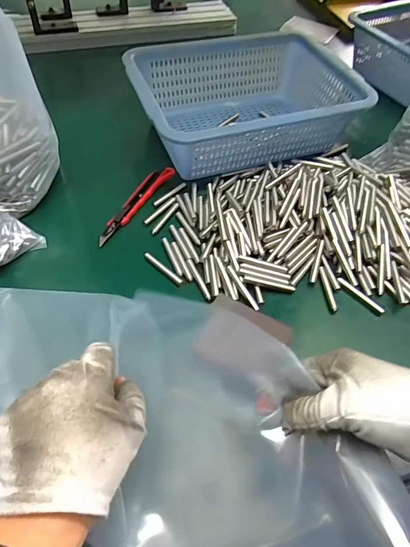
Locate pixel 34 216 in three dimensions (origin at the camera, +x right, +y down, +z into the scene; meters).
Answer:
(-0.213, -0.072, 0.497)

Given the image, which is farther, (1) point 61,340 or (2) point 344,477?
(1) point 61,340

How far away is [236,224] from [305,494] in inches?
11.61

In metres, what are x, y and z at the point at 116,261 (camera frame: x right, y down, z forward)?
(-0.103, -0.014, 0.460)

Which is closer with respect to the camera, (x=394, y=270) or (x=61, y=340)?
(x=61, y=340)

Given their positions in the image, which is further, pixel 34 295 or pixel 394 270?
pixel 394 270

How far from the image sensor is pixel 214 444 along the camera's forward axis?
11.68 inches

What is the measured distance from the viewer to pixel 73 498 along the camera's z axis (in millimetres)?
213

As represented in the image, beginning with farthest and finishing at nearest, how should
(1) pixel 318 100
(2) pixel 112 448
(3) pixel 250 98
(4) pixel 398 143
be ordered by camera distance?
(3) pixel 250 98 > (1) pixel 318 100 > (4) pixel 398 143 > (2) pixel 112 448

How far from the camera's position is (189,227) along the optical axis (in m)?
0.49

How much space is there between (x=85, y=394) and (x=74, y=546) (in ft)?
0.26

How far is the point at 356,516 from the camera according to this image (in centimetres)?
24.2

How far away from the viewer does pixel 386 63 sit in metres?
0.71

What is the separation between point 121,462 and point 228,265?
0.819ft

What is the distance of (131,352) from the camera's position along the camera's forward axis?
1.011 ft

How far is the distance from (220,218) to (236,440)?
0.860 feet

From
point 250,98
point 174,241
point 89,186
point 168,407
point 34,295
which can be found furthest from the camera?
point 89,186

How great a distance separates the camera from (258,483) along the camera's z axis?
0.918ft

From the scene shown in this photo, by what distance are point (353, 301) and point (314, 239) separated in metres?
0.09

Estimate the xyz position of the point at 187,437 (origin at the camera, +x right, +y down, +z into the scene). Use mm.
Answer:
(-13, 124, 303)

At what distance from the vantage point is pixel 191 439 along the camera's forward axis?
302 millimetres

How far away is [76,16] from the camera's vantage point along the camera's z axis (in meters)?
0.81

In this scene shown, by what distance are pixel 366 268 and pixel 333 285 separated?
45mm
